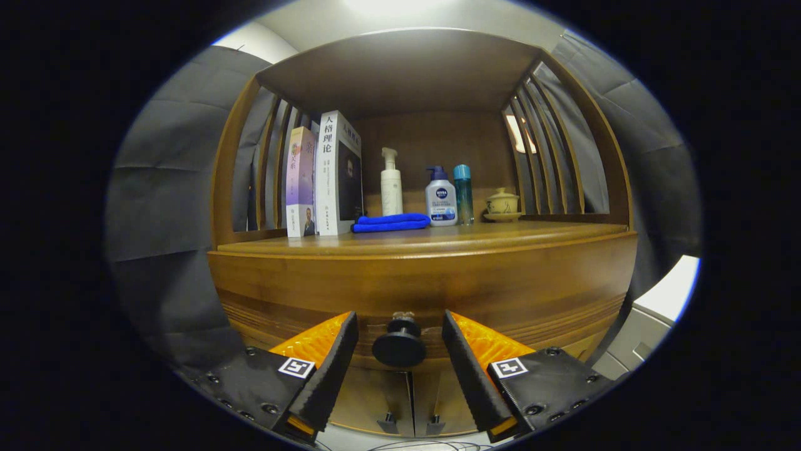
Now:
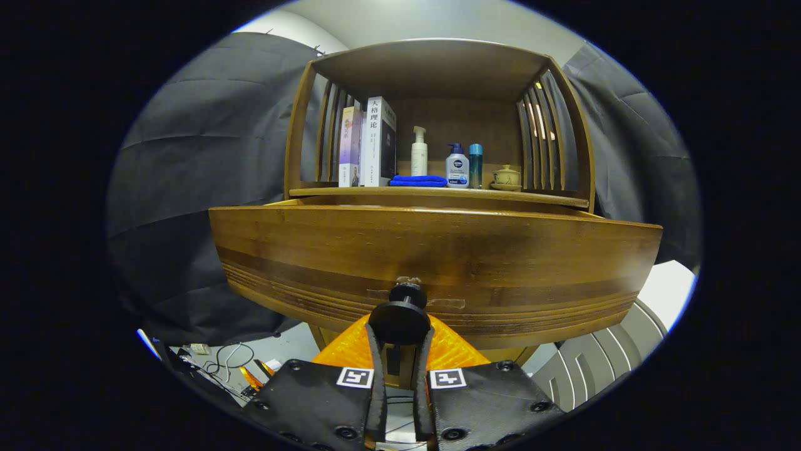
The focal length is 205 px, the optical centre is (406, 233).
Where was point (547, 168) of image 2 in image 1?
[554, 188]
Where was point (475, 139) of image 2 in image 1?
[459, 159]
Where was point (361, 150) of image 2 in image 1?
[315, 184]
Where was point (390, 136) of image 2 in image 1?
[353, 164]
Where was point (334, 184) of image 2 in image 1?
[283, 233]
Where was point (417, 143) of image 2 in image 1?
[387, 171]
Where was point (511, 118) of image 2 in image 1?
[499, 128]
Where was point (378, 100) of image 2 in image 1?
[333, 115]
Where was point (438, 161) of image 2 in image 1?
[416, 192]
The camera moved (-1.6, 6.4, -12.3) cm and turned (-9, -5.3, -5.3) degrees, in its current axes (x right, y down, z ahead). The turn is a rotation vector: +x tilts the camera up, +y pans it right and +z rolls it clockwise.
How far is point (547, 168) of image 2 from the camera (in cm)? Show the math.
In image 1: (554, 188)
Lens distortion: too large to triangulate
Estimated depth ≈ 37.7 cm
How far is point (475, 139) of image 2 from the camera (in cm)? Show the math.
In image 1: (459, 159)
Lens distortion: too large to triangulate
Estimated depth ≈ 55.5 cm
